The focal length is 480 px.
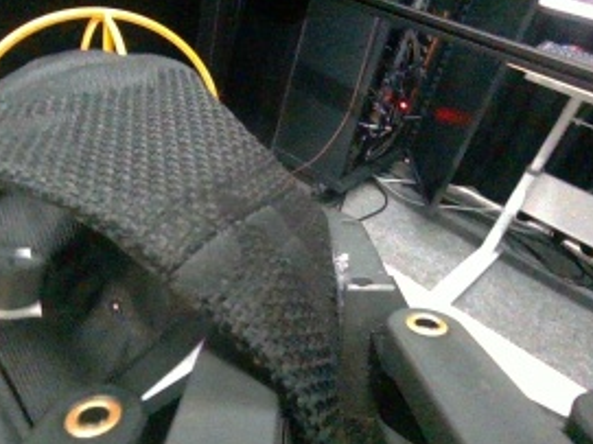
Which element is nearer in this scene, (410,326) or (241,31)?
(410,326)

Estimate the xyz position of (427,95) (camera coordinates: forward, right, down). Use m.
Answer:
(2.031, 0.543, -0.528)

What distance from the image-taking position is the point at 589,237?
158.0cm

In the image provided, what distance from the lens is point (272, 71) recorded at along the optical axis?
1551 millimetres

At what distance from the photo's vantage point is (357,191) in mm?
2026

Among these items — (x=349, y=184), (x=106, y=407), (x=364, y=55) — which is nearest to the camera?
(x=106, y=407)

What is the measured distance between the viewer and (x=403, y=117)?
2.035 meters

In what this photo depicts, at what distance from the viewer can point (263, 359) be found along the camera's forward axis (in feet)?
0.222

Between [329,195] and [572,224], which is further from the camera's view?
[329,195]

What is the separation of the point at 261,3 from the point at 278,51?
5.88 inches

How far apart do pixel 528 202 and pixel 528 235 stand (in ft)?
1.518

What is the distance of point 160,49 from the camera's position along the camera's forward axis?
1436 mm

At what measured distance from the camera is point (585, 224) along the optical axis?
1576mm

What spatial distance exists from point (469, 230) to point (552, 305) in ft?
1.397

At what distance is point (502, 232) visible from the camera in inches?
67.51

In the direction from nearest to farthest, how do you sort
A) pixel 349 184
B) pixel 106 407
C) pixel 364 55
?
pixel 106 407
pixel 364 55
pixel 349 184

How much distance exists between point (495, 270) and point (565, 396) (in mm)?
1390

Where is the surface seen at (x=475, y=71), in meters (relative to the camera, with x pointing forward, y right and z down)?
(1.622, 0.590, -0.499)

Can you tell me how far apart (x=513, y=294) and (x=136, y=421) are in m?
1.811

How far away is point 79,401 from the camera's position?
5.9 centimetres

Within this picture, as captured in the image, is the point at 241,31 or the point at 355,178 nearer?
the point at 241,31

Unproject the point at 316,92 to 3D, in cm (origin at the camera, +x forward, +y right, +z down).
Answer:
(163.1, 6.4, -43.8)

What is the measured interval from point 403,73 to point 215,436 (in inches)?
82.77
